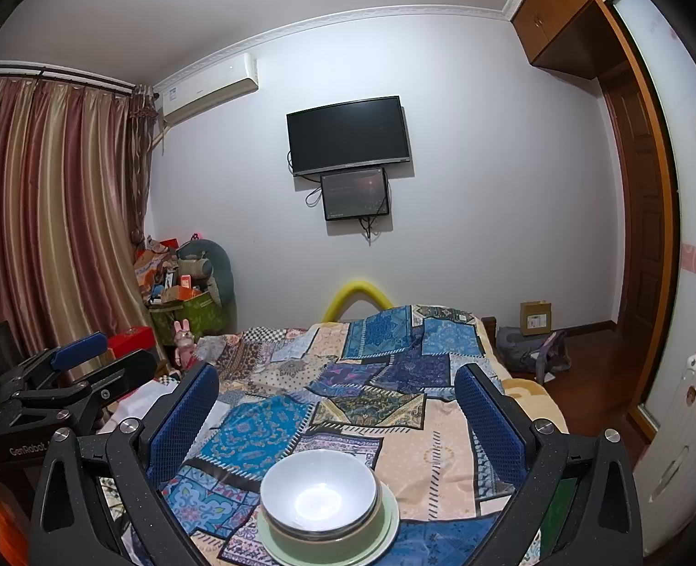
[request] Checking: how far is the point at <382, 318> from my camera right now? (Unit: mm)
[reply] Maybe 1066 millimeters.
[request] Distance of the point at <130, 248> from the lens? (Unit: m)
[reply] 1.714 meters.
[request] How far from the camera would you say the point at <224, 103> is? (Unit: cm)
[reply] Close to 171.1 centimeters.
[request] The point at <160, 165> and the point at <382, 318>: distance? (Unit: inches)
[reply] I'd say 88.0 inches.
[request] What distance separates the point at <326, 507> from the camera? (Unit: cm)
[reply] Close to 29.0 centimeters.
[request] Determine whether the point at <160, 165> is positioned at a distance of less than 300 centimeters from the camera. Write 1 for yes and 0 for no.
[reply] 1
